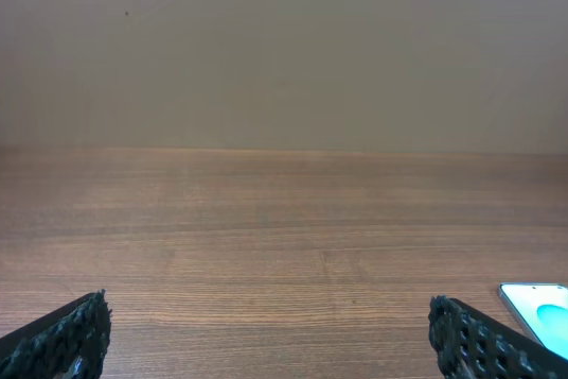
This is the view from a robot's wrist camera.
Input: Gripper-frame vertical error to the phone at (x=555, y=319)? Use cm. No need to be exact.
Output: Move the gripper 16 centimetres down.
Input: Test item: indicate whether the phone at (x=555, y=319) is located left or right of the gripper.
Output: Looks like right.
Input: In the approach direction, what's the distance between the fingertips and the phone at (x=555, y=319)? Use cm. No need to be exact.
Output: Close to 15 centimetres.
